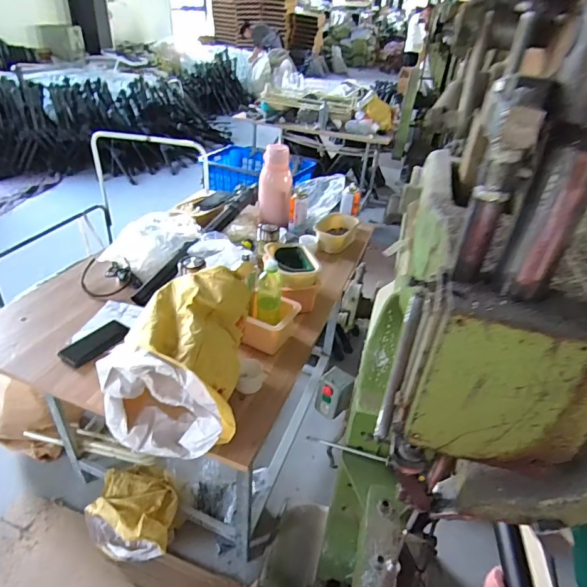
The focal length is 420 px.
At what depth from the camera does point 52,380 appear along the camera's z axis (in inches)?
36.97

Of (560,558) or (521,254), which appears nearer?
(521,254)

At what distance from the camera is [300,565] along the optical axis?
1255mm

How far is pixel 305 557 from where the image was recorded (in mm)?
1280

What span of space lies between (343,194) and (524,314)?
1452 mm

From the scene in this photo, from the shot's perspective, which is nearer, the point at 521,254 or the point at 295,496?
the point at 521,254

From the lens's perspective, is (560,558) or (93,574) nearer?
(560,558)

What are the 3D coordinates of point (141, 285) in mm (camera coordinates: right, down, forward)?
(-459, -24, 1262)

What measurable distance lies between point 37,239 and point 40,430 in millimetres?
893

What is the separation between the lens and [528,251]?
0.236 metres

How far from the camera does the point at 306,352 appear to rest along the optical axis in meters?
1.095

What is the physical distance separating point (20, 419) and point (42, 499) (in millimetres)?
290

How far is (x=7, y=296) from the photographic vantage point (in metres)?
1.788

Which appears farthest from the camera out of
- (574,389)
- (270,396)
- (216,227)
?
(216,227)

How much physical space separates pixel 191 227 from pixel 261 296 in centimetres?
49.3

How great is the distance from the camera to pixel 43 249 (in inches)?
77.51

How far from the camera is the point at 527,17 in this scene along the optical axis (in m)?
0.209

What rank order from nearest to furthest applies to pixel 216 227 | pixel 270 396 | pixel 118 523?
pixel 270 396, pixel 118 523, pixel 216 227

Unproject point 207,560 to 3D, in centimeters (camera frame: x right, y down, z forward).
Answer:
(-27.4, 85.5, 133.8)

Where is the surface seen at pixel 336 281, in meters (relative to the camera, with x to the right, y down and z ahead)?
(0.154, -0.044, 1.496)

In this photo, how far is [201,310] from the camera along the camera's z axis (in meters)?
0.843

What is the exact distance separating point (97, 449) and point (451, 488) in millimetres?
1372

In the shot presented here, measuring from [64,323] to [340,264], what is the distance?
87.9 centimetres
